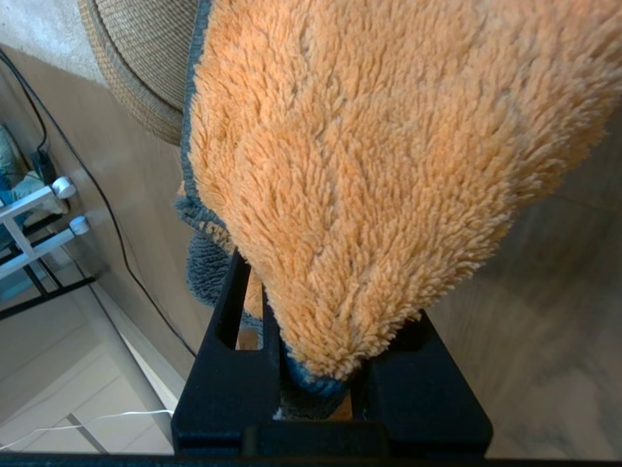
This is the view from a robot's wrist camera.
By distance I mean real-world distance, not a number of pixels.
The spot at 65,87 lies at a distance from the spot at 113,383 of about 1.70 m.
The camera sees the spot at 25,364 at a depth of 1.59 m.
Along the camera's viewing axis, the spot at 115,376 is 1.90 m out.
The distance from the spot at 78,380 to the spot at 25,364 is 0.26 m.
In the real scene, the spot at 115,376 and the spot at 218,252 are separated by 2.11 m, point to point.
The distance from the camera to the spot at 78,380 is 1.78 m.
